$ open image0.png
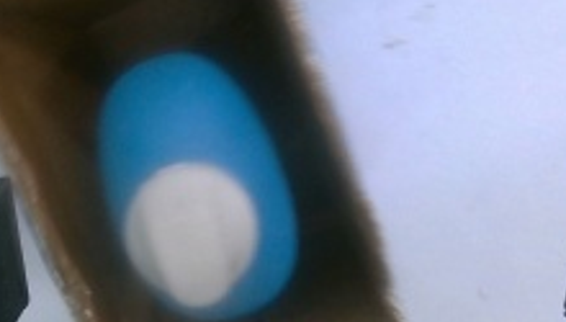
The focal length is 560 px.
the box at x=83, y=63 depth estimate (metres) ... 0.27
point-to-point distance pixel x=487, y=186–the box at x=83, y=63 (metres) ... 0.24
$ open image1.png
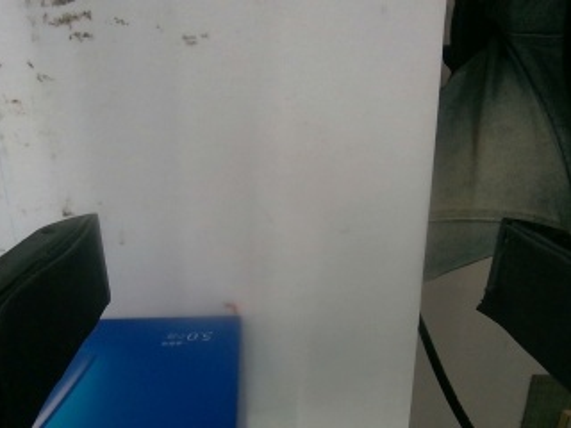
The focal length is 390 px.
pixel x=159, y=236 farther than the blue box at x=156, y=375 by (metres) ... 0.05
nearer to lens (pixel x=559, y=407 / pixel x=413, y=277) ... pixel x=413, y=277
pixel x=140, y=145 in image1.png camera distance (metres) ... 0.25
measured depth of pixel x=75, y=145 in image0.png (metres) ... 0.22
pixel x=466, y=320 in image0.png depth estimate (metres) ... 0.35
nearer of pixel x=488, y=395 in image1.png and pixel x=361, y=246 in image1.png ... pixel x=361, y=246 in image1.png
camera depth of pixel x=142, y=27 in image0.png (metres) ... 0.31
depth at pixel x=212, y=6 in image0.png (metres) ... 0.32
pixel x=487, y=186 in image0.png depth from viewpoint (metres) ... 0.34
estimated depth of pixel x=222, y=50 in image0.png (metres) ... 0.32
